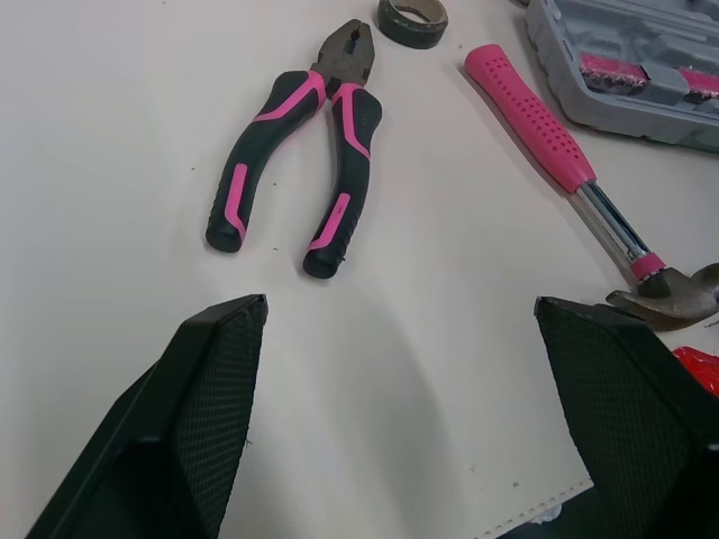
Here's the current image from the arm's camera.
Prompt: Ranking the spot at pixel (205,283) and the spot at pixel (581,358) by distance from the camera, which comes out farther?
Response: the spot at pixel (205,283)

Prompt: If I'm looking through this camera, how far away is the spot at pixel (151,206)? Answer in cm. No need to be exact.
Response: 15 cm

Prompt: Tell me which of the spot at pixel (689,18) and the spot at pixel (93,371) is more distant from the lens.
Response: the spot at pixel (689,18)

